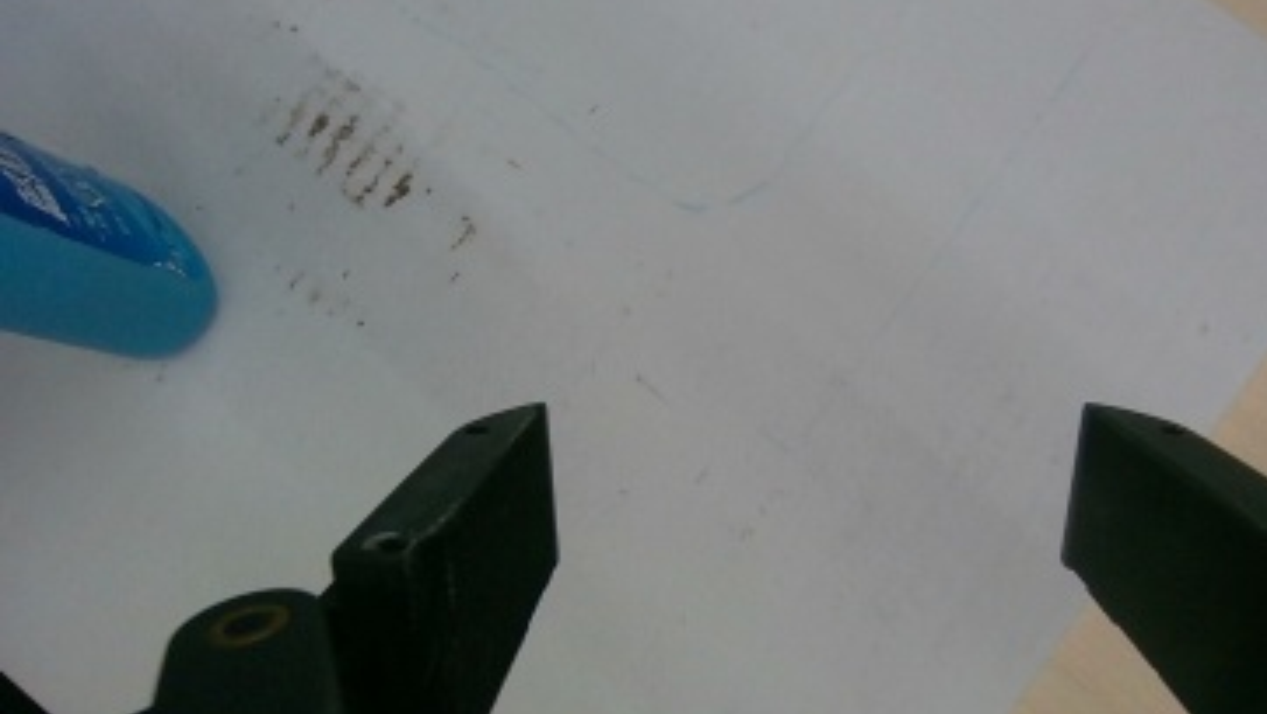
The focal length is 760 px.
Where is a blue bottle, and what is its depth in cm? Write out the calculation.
Location: (106, 278)
Opposite edges: (82, 345), (115, 184)
Apparent size = √((115 − 82)² + (345 − 184)²) = 164 px
Physical size ≈ 5.9 cm
Distance = focal length × physical size / apparent size = 760 × 5.9 / 164 = 27.3 cm
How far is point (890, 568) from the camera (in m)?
0.286
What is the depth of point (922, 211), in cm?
30.2
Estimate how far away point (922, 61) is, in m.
0.310
